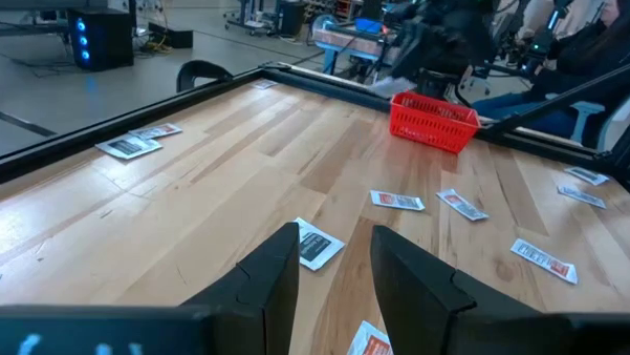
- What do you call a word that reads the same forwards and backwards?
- A palindrome
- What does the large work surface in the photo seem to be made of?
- It seems to be made of light-coloured wood.
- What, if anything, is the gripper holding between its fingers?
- Nothing, it's empty
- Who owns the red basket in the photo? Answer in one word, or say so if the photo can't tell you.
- Unknown
- From the camera, how far is the surface at (108, 304)? Reply in plain English.
- The camera is 23.6 centimetres from the surface at (108, 304).
